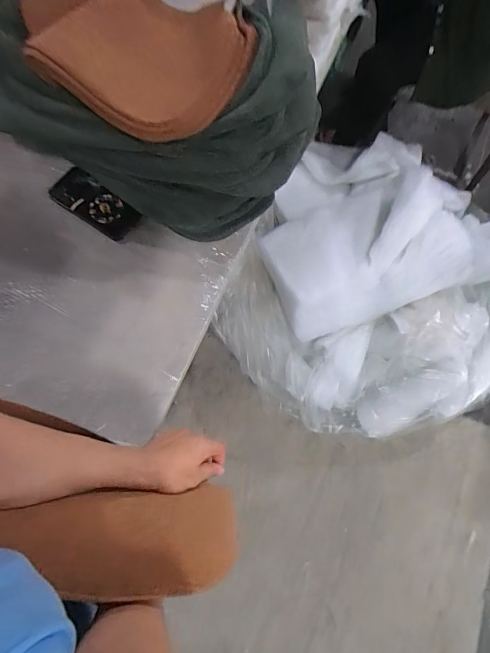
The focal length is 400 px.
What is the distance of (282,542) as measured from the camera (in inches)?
49.48

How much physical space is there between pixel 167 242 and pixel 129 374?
23.9cm

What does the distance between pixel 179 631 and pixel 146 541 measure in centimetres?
95.4

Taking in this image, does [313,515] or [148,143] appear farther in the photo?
[313,515]

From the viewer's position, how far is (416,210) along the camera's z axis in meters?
1.094

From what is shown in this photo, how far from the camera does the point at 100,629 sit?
15.31 inches

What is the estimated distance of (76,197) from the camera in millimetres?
711

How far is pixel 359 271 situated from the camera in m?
1.094

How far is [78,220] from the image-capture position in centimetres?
71.5

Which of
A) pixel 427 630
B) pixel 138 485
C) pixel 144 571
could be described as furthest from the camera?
pixel 427 630

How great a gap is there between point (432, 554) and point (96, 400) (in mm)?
1186

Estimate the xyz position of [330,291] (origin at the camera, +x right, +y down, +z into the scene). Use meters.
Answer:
(0.232, -0.094, 1.082)

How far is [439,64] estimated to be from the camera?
47.79 inches

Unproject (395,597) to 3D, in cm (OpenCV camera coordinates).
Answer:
(45.2, 81.3, 119.8)

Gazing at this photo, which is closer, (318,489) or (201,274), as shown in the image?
(201,274)

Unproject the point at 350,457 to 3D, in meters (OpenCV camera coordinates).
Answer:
(0.352, 0.437, 1.330)

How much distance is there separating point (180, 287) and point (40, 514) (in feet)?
1.295

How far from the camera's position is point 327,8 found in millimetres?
665

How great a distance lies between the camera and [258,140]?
22.64 inches

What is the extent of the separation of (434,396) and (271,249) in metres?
0.636

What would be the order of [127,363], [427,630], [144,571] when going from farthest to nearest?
[427,630] > [127,363] > [144,571]

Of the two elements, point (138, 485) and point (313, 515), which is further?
point (313, 515)

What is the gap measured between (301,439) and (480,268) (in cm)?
77.7
